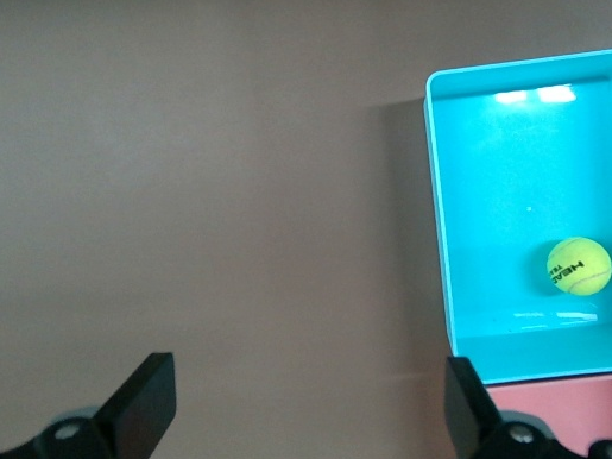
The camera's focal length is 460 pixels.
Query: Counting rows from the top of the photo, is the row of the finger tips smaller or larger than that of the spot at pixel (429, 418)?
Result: Smaller
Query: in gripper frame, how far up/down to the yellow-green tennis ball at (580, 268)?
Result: Down: 0.052 metres
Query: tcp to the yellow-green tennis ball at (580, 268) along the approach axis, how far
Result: Approximately 0.322 metres
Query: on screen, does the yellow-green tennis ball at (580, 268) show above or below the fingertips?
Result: Above
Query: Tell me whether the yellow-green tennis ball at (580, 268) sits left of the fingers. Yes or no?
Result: No
